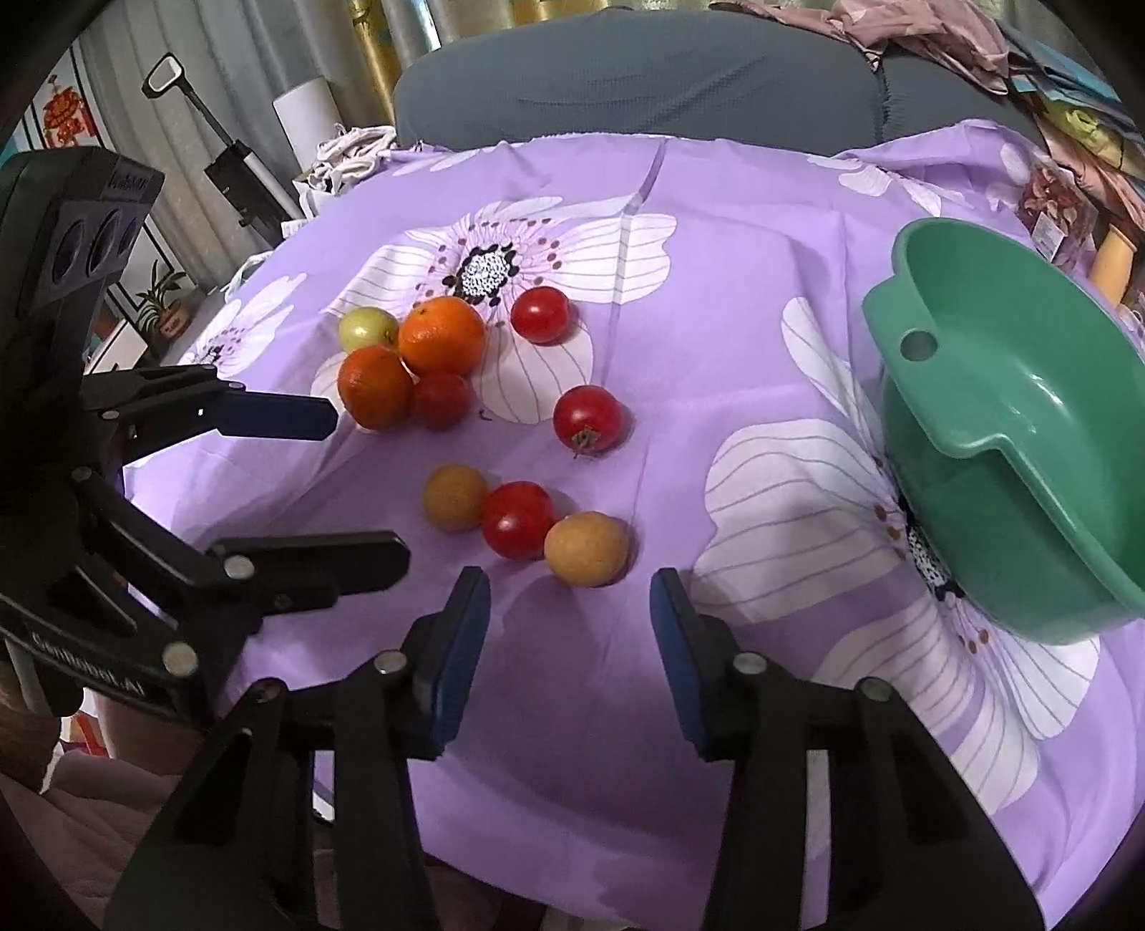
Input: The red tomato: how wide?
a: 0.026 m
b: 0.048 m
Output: a
